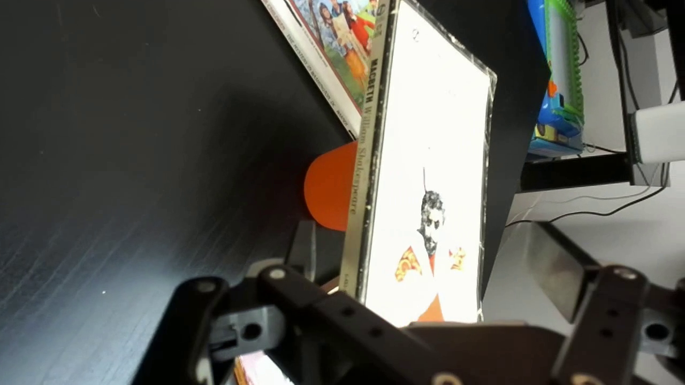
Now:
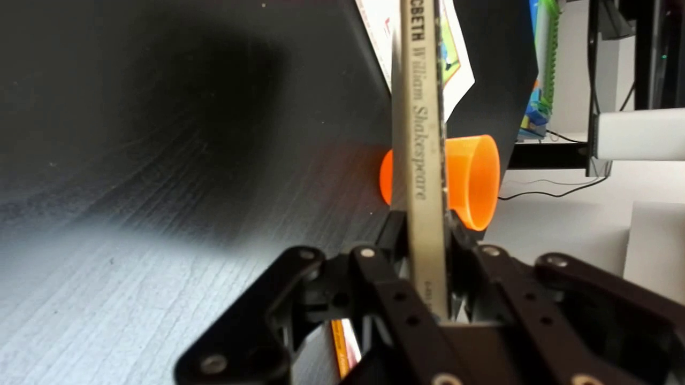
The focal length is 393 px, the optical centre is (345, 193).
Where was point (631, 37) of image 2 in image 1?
[665, 29]
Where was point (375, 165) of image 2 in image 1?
[296, 172]
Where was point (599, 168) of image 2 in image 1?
[648, 175]
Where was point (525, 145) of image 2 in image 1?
[561, 161]
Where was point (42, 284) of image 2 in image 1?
out of view
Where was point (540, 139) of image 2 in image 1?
[578, 153]
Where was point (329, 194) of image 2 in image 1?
[216, 201]
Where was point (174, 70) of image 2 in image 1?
out of view
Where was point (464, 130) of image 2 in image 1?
hidden
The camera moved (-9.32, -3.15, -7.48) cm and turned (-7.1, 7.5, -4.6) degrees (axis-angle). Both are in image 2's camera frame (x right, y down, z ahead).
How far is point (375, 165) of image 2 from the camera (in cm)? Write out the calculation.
Match in image 1: (296, 172)
Lens distortion: small
Corrected for the turn = (296, 172) rotated by (7.1, -7.5, 4.6) degrees = (245, 115)
Disparity in x = 245 - 375 = -130 px
Pixels from centre = 245 - 345 = -100 px
Depth = (focal length * move right - pixels from centre * move ahead) / disparity = (393 * (-9.32) - (-100) * (-7.48)) / (-130) = (-3662.76 - 748) / (-130) = -4410.76 / (-130) = 33.9 cm
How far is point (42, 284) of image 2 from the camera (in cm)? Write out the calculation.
Match in image 1: out of view, so can't triangulate
Depth: about 15.7 cm
